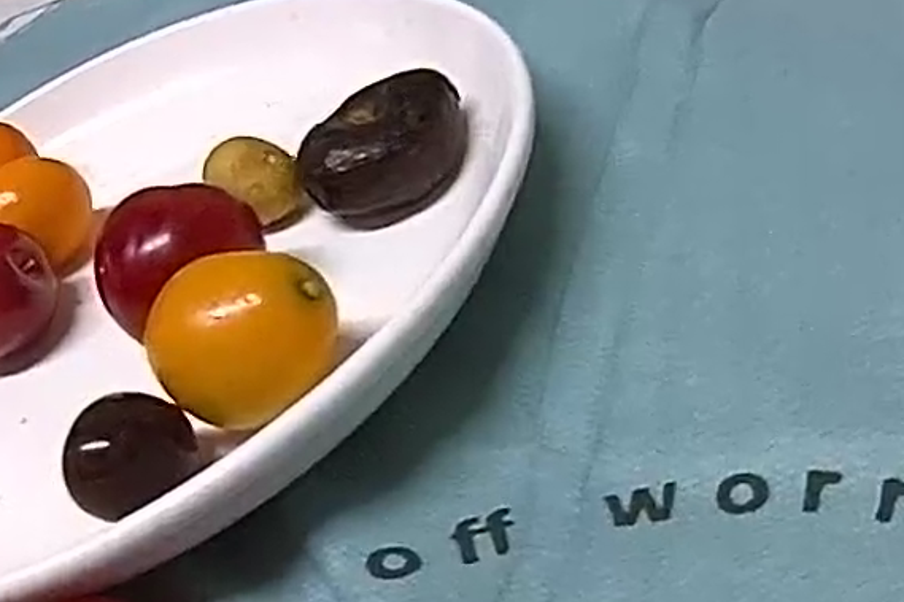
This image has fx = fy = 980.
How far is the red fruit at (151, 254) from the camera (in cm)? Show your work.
Actual size ≈ 3.9 cm
Edges: (100, 293), (231, 195)
Size in the image = sqrt((231 - 100)^2 + (293 - 195)^2) = 164 px
Distance = focal length * actual size / size in the image = 980 * 3.9 / 164 = 23.3 cm
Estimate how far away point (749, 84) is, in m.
0.23
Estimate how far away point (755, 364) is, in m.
0.18
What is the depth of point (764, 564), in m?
0.15
